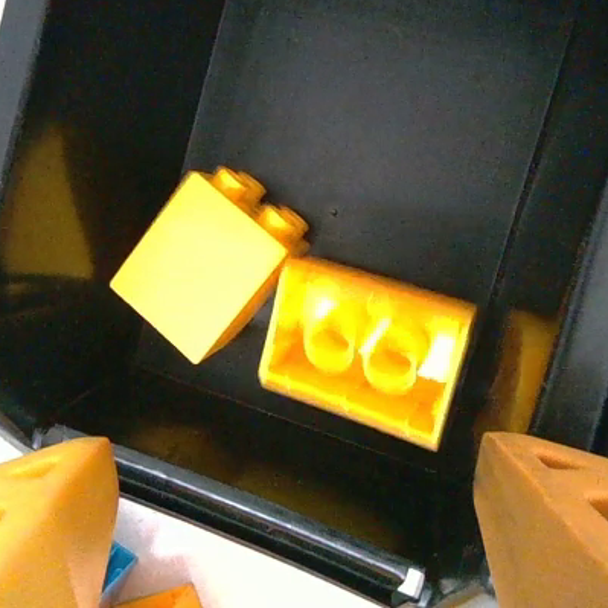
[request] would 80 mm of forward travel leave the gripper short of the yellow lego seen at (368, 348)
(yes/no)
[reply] no
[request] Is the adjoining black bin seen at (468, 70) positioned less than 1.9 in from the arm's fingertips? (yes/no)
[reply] no
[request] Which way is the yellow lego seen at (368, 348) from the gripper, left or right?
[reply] Right for the yellow lego seen at (368, 348).
